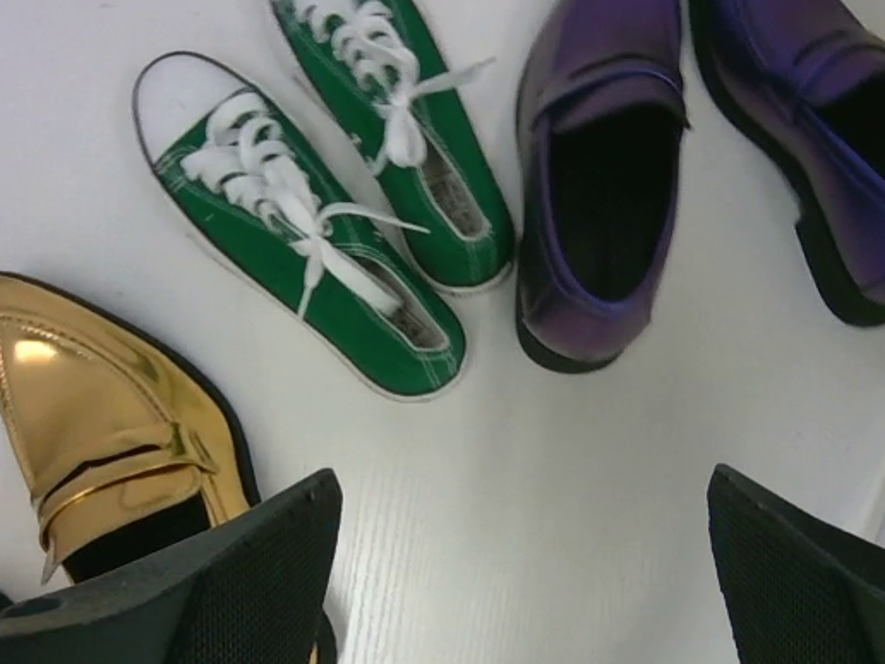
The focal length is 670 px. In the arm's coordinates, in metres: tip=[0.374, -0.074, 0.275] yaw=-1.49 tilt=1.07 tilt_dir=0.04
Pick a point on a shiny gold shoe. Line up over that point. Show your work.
Shiny gold shoe: at (129, 445)
Spot straight below the gripper: (489, 509)
Offset right in the image ≈ -0.181 m
Offset up in the image ≈ 0.029 m
Image right, in the arm's axes = (cos(yaw), sin(yaw)) = (cos(-1.49), sin(-1.49)) = (0.081, -0.997)
Image up, in the arm's axes = (-sin(yaw), cos(yaw)) = (0.997, 0.081)
Move = offset right × image right + offset up × image up = -0.181 × (0.081, -0.997) + 0.029 × (0.997, 0.081) = (0.014, 0.183) m
Goal = tip + move = (0.374, -0.074) + (0.014, 0.183) = (0.388, 0.109) m
Distance to move = √(0.014² + 0.183²) = 0.184 m
Lined up already (within 0.02 m)? 0.184 ≥ 0.02, so no
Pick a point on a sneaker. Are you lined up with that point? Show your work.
Sneaker: at (225, 153)
Spot straight below the gripper: (489, 509)
Offset right in the image ≈ -0.148 m
Offset up in the image ≈ 0.189 m
Image right, in the arm's axes = (cos(yaw), sin(yaw)) = (cos(-1.49), sin(-1.49)) = (0.081, -0.997)
Image up, in the arm's axes = (-sin(yaw), cos(yaw)) = (0.997, 0.081)
Move = offset right × image right + offset up × image up = -0.148 × (0.081, -0.997) + 0.189 × (0.997, 0.081) = (0.176, 0.163) m
Goal = tip + move = (0.374, -0.074) + (0.176, 0.163) = (0.550, 0.089) m
Distance to move = √(0.176² + 0.163²) = 0.240 m
Lined up (within 0.02 m)? 0.240 ≥ 0.02, so no
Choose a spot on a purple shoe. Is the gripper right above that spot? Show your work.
Purple shoe: at (602, 119)
Spot straight below the gripper: (489, 509)
Offset right in the image ≈ 0.057 m
Offset up in the image ≈ 0.203 m
Image right, in the arm's axes = (cos(yaw), sin(yaw)) = (cos(-1.49), sin(-1.49)) = (0.081, -0.997)
Image up, in the arm's axes = (-sin(yaw), cos(yaw)) = (0.997, 0.081)
Move = offset right × image right + offset up × image up = 0.057 × (0.081, -0.997) + 0.203 × (0.997, 0.081) = (0.207, -0.040) m
Goal = tip + move = (0.374, -0.074) + (0.207, -0.040) = (0.581, -0.114) m
Distance to move = √(0.207² + (-0.040)²) = 0.211 m
Lined up (within 0.02 m)? 0.211 ≥ 0.02, so no
